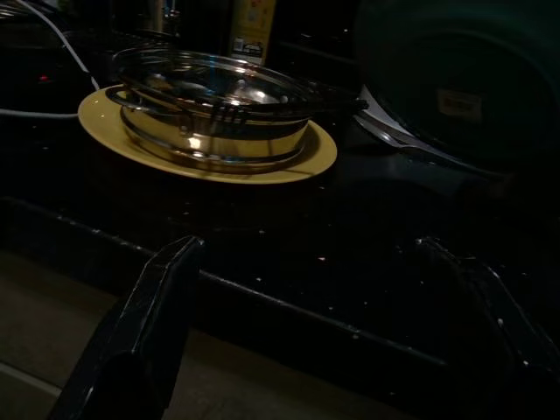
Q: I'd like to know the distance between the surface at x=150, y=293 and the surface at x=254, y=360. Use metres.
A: 0.179 metres.
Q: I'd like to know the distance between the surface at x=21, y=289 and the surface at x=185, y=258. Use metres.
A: 0.257 metres.
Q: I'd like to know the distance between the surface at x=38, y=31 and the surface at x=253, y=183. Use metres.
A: 0.310 metres.
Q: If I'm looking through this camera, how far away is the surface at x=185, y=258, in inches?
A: 3.5 inches.
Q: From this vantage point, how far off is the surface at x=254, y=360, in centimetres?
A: 23.4 centimetres.
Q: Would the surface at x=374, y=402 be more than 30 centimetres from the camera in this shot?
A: No.
